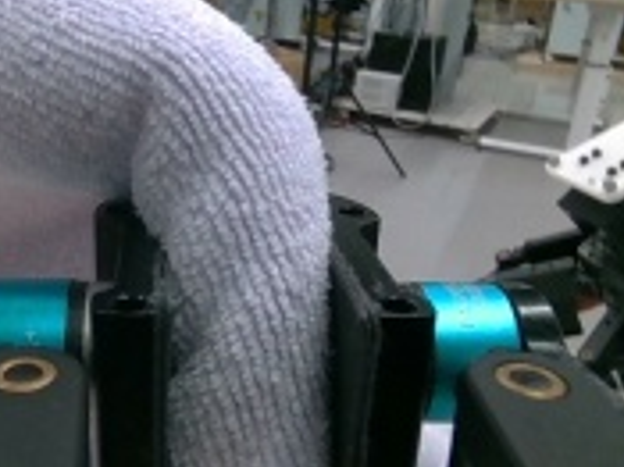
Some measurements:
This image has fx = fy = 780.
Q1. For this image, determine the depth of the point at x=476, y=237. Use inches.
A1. about 99.6 in

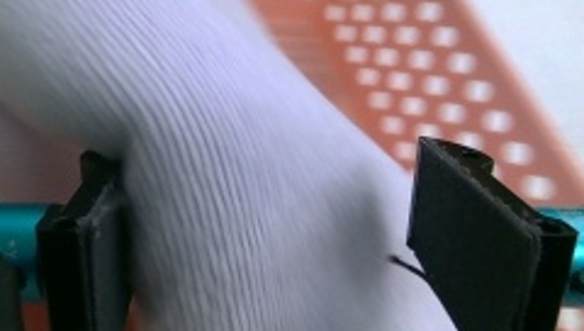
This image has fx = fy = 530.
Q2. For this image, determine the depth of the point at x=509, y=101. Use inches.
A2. about 9.0 in

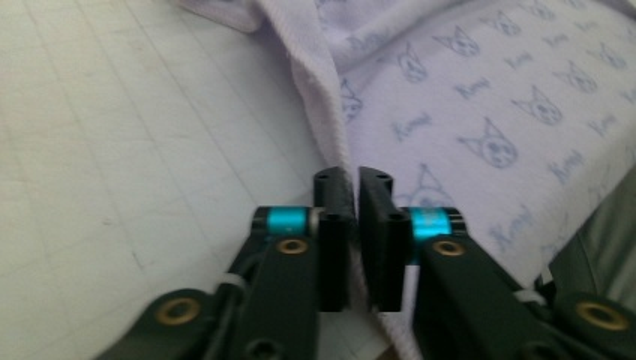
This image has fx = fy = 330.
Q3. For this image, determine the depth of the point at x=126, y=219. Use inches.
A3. about 4.0 in

